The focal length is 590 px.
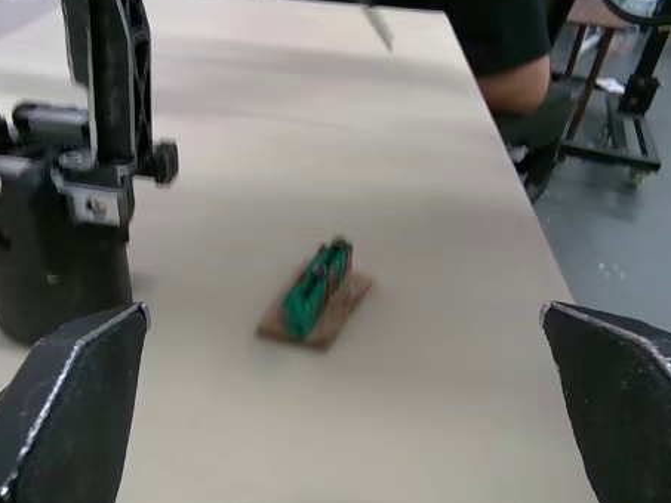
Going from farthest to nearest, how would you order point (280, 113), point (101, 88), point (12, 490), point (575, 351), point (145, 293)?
point (280, 113) > point (145, 293) > point (101, 88) > point (575, 351) > point (12, 490)

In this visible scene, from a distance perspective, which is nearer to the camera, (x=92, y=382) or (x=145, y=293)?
(x=92, y=382)

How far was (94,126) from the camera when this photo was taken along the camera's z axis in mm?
157

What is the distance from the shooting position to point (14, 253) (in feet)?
0.529

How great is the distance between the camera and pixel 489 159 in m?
0.361

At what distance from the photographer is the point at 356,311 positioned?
0.741 feet

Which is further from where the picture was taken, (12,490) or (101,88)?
(101,88)

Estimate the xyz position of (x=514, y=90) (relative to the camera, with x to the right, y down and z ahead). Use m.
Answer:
(0.244, -0.219, 0.827)

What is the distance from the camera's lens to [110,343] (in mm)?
80

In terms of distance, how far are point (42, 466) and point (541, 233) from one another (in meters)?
0.266

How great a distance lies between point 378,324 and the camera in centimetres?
22.0

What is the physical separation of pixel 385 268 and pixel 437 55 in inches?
14.40

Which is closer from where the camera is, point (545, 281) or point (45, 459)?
point (45, 459)

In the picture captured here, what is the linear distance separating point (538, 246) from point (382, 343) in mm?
108

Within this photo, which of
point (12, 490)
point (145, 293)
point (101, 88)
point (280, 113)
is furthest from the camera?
point (280, 113)

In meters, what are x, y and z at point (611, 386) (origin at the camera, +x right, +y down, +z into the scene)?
(0.038, 0.019, 0.083)

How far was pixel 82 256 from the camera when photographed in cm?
17.4

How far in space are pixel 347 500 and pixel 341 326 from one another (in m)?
0.071

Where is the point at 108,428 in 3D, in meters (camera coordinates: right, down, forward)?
(-0.031, 0.025, 0.078)

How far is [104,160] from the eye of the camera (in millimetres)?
165

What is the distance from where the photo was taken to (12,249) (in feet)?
0.526

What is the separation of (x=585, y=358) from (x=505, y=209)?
22.6 centimetres

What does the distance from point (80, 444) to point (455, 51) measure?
0.578 metres
